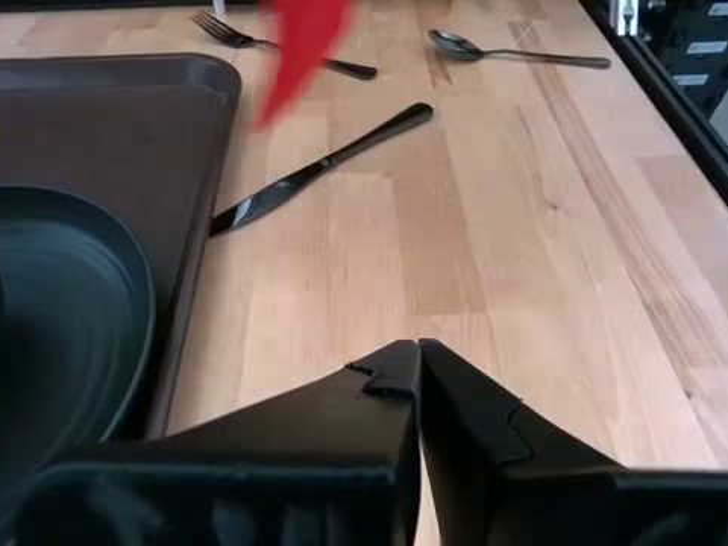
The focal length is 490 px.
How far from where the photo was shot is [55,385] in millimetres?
252

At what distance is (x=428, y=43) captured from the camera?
49.9 centimetres

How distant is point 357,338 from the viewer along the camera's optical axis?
282 millimetres

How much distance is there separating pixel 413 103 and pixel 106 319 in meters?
0.30

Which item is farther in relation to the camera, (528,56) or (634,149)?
(528,56)

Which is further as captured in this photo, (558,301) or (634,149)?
(634,149)

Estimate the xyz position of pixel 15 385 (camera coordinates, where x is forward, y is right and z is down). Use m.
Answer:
(0.251, -0.182, 0.059)

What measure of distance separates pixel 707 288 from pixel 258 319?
0.28 m

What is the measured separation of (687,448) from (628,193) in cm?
18.9

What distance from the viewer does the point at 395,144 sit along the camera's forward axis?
0.40 metres

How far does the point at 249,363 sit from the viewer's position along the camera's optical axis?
27.2cm

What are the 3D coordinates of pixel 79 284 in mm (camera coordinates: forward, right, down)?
(286, -168, 7)

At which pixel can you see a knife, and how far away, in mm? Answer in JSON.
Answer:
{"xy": [329, 161], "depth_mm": 378}

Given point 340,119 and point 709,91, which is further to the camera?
point 709,91

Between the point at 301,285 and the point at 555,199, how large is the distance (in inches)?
7.61

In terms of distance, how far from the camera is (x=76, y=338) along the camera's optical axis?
26.8 cm

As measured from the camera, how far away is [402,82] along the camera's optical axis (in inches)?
17.87

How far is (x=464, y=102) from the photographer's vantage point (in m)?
0.43
